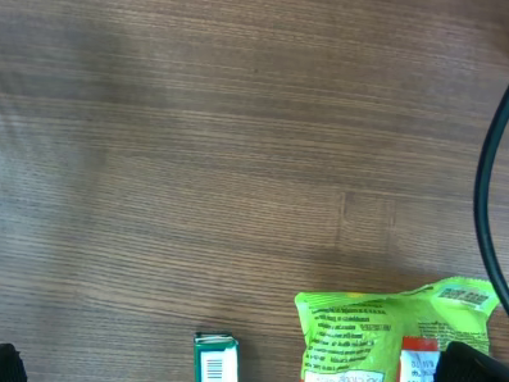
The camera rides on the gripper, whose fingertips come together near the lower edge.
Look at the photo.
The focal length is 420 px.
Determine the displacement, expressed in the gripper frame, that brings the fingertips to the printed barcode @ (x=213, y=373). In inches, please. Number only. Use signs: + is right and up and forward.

0, -4, 4

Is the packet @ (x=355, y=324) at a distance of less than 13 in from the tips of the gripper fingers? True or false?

true

